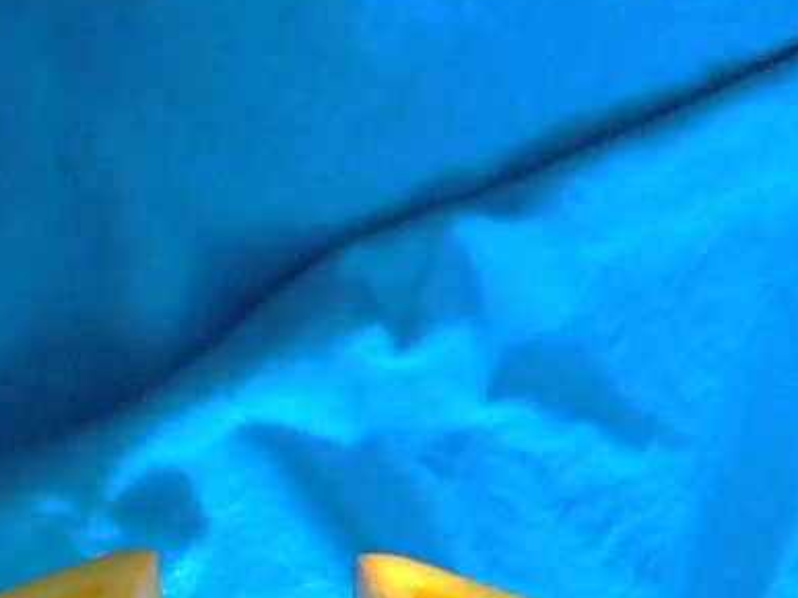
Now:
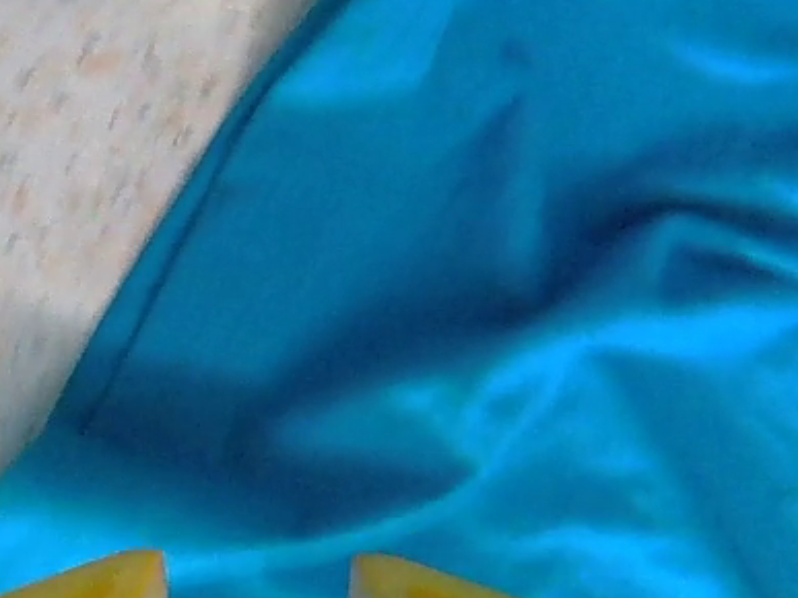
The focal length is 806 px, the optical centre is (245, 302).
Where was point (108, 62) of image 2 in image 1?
out of view
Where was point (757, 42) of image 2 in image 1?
out of view
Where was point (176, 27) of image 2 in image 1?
out of view
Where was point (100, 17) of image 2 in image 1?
out of view
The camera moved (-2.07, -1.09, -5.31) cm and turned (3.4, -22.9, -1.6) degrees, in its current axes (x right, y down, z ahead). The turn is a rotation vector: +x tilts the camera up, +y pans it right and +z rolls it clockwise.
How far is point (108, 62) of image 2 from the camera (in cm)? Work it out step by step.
Same point in image 1: out of view, so can't triangulate
Estimated depth ≈ 16.5 cm
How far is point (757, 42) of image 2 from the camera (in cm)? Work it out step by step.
Same point in image 1: out of view, so can't triangulate
Estimated depth ≈ 17.2 cm
